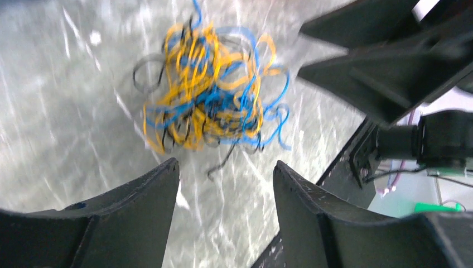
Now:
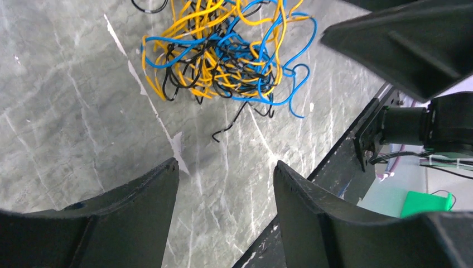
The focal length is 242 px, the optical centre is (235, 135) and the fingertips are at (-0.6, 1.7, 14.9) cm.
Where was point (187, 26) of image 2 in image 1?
[178, 96]
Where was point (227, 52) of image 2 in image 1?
[214, 106]
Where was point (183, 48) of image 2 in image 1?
[177, 108]
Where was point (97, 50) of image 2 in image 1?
[109, 118]
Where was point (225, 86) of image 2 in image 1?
[214, 134]
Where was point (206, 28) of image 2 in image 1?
[194, 91]
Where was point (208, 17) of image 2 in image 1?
[194, 86]
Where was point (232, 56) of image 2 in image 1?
[219, 108]
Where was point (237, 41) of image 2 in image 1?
[223, 94]
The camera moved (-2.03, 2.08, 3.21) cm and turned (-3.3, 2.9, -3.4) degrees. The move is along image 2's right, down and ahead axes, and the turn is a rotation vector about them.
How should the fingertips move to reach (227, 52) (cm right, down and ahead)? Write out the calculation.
In image 1: (214, 106)
Lens distortion: small
With the camera's turn undone = (214, 106) rotated by (3.3, -2.9, 3.4) degrees = (204, 90)
Parallax in y = 90 − 52 = 38 px
Pixels from centre = 90 − 135 = -45 px
Depth = (focal length × move down − pixels from centre × move ahead) / parallax = (242 × 2.08 − (-45) × 3.21) / 38 = (503.36 − (-144.45)) / 38 = 647.81 / 38 = 17.0 cm
Right of the camera = (x − centre x) × depth / focal length = (227 − 235) × 17.0 / 242 = -0.6 cm
Down from the camera = (y − centre y) × depth / focal length = (52 − 135) × 17.0 / 242 = -5.8 cm
Offset = (right, down, depth) − fingertips = (-0.6, -5.8, 17.0) − (-0.6, 1.7, 14.9) = (0.0, -7.5, 2.1) cm
Between the fingers? no
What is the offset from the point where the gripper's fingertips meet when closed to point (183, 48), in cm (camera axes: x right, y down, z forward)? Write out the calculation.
In image 1: (177, 108)
Lens distortion: small
With the camera's turn undone = (177, 108) rotated by (3.3, -2.9, 3.4) degrees = (165, 89)
Parallax in y = 89 − 48 = 41 px
Pixels from centre = 89 − 135 = -46 px
Depth = (focal length × move down − pixels from centre × move ahead) / parallax = (242 × 2.08 − (-46) × 3.21) / 41 = (503.36 − (-147.66)) / 41 = 651.02 / 41 = 15.9 cm
Right of the camera = (x − centre x) × depth / focal length = (183 − 235) × 15.9 / 242 = -3.4 cm
Down from the camera = (y − centre y) × depth / focal length = (48 − 135) × 15.9 / 242 = -5.7 cm
Offset = (right, down, depth) − fingertips = (-3.4, -5.7, 15.9) − (-0.6, 1.7, 14.9) = (-2.8, -7.4, 1.0) cm
Between the fingers? no
